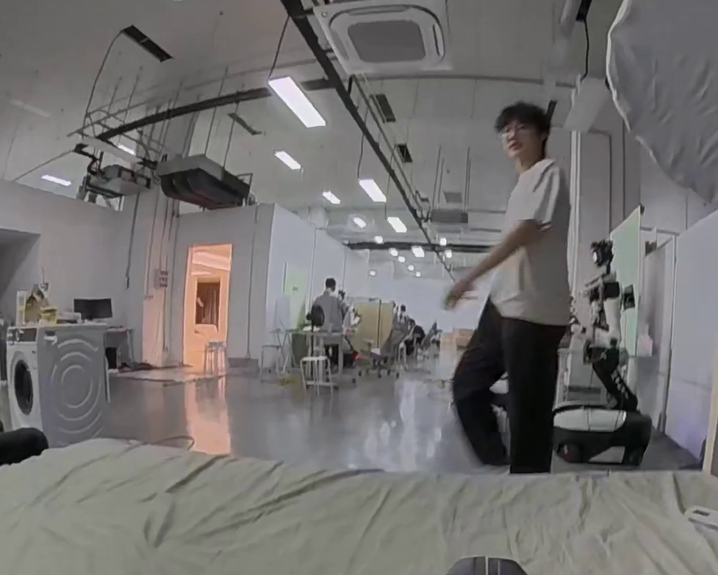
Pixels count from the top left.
what is distance of the spot at pixel (422, 523) to the camera
(in feet) Digits only. -> 2.2
what depth is the spot at pixel (326, 418) at
(in feet) Digits only. -> 13.2
From the camera's point of view, which is nearer: the spot at pixel (136, 312) or the spot at pixel (331, 165)? -> spot at pixel (136, 312)
How much distance separates the camera from the spot at pixel (211, 260) in feet? Digits only. -> 25.7
how far away is the spot at pixel (283, 351) from the camera in this shot
(in feet) Digits only. -> 23.2
quick q: the spot at pixel (342, 574) under 1 foot from the cam? Yes or no? -> no
Please estimate how far the spot at pixel (211, 260) lies from the spot at pixel (331, 165). (in feet) Digits only. -> 9.3
